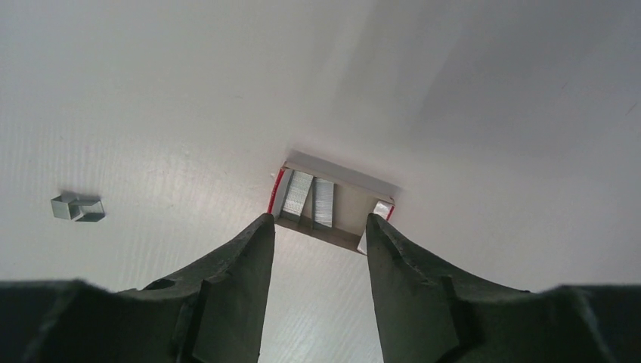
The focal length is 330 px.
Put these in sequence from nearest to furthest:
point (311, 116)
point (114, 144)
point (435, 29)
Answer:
point (435, 29), point (311, 116), point (114, 144)

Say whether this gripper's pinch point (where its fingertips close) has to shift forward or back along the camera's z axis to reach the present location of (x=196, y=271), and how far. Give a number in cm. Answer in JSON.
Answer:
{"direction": "back", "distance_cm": 6.6}

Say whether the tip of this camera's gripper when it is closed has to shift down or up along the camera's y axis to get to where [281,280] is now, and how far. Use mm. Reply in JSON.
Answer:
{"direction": "down", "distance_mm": 51}

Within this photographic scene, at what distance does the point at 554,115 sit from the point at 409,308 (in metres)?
0.147

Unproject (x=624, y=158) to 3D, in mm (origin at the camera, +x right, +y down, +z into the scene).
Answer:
(159, -12, 169)

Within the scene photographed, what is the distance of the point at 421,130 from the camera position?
176 millimetres

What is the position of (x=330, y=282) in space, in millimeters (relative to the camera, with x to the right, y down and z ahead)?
(5, 68, 220)

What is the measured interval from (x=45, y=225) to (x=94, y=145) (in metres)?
0.082

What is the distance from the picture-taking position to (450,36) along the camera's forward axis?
0.158 m

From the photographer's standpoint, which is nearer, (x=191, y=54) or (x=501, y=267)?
(x=191, y=54)

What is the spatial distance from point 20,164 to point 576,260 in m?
0.359

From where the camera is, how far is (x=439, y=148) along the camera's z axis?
17.8 centimetres

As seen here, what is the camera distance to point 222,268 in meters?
0.084

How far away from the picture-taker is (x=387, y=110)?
174 mm

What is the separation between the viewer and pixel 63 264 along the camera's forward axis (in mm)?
242

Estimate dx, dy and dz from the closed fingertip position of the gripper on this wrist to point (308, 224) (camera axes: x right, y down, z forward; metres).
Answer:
(-0.008, 0.010, 0.055)

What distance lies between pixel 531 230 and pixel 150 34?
242 millimetres

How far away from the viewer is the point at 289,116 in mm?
181

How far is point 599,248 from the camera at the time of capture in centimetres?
18.9

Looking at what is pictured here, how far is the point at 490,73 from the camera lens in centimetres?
16.2

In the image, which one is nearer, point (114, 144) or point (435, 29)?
point (435, 29)

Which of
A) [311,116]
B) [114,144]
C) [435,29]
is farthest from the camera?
[114,144]

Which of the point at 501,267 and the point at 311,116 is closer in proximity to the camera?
the point at 311,116

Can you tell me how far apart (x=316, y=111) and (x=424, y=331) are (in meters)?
0.135

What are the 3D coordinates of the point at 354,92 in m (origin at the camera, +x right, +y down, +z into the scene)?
(0.017, -0.047, 0.173)

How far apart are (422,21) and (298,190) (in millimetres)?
112

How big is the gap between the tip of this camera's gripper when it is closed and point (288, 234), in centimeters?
6.6
